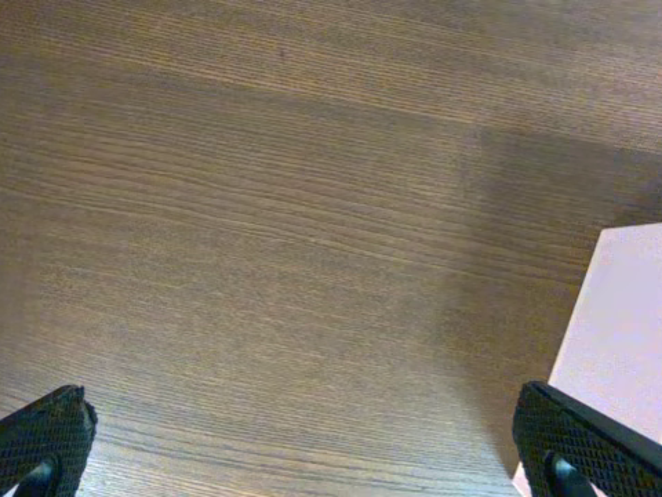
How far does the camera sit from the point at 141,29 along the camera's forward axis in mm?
319

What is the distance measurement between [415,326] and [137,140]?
239mm

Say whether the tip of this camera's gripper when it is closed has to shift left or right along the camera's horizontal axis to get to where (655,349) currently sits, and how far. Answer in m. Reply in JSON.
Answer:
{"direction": "right", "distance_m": 0.171}

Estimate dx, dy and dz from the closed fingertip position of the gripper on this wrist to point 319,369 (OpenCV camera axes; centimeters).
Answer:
(-0.2, 5.0, 21.8)

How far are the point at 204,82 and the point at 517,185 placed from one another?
0.767 feet

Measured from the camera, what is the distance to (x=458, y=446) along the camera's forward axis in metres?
0.312

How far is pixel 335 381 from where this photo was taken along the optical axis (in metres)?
0.312

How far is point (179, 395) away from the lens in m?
0.311

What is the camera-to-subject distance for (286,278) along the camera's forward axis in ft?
1.031

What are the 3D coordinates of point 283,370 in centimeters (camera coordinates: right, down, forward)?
(-3.4, 8.5, 31.2)

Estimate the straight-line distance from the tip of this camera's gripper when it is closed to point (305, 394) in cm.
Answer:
22.7

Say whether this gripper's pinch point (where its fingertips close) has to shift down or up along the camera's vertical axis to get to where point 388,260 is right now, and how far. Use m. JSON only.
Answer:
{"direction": "up", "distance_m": 0.026}

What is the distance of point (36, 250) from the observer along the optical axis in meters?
0.313

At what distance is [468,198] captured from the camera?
31.8 centimetres

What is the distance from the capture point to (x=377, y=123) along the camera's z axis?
1.045 ft

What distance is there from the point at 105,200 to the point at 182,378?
0.458ft

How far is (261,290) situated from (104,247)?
11.8cm

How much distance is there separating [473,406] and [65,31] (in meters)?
0.399

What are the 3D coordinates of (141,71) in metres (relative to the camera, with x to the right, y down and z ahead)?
(-0.138, -0.129, 0.318)

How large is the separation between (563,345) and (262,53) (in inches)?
11.55

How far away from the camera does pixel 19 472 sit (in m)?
0.069

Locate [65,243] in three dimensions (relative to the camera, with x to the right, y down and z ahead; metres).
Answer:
(-0.193, -0.004, 0.313)
